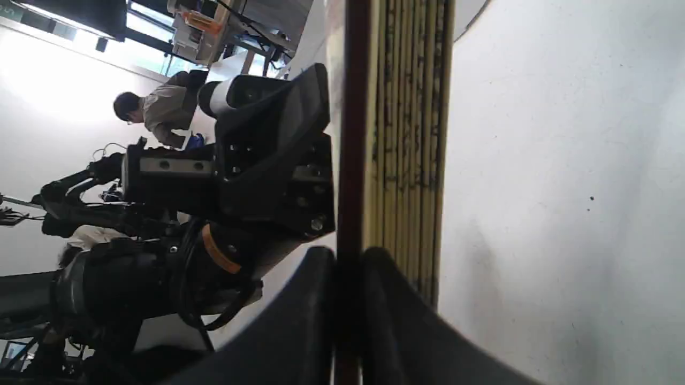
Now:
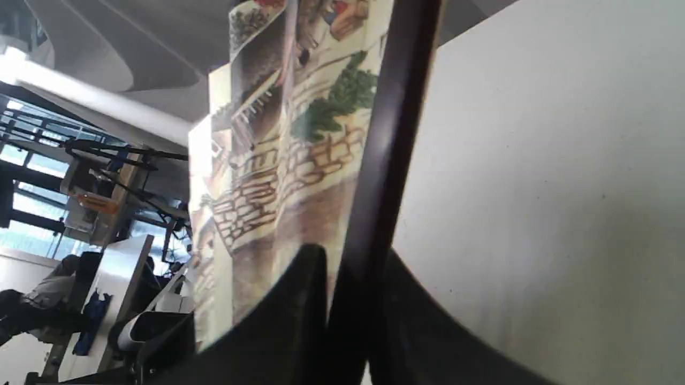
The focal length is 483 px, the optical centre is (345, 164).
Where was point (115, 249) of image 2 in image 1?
[219, 69]
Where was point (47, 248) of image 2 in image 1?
[160, 68]
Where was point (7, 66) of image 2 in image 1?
out of view
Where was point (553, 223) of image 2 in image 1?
out of view
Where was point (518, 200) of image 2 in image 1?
out of view
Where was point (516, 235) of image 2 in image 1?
out of view
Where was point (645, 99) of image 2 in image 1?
out of view
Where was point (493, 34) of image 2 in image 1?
out of view
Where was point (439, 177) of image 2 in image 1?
out of view
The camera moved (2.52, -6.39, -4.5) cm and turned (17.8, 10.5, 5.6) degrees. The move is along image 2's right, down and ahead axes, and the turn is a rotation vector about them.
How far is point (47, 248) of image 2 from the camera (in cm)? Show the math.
In image 1: (160, 68)
Lens distortion: small
Without the rotation = (160, 68) rotated by (-17.8, -10.5, -5.6) degrees = (49, 243)
Shift in y = 243 - 248 = -5 px, too small to triangulate
Depth ≈ 398.8 cm
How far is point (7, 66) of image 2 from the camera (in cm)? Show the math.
In image 1: out of view, so can't triangulate
Depth ≈ 40.2 cm
